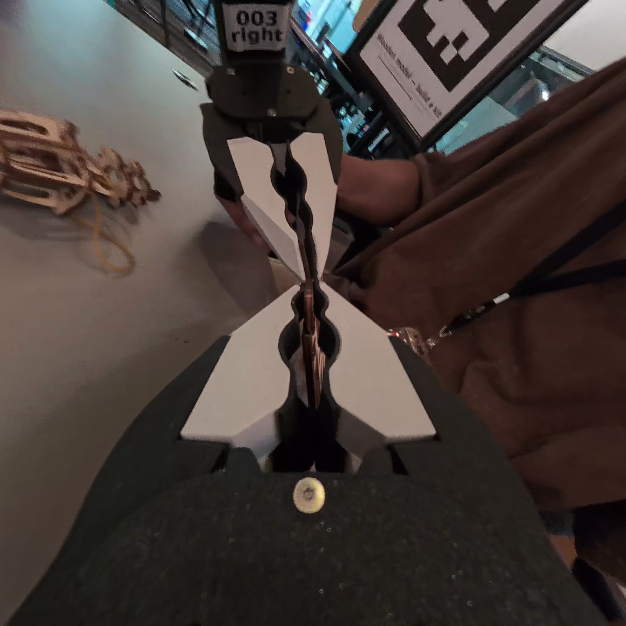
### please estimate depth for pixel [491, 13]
38.9 centimeters

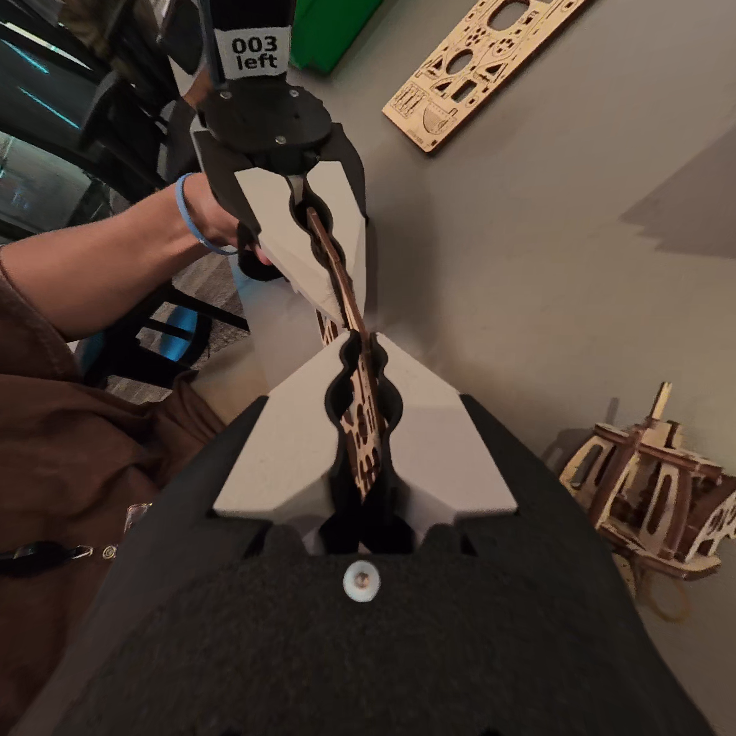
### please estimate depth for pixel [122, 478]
29.8 centimeters

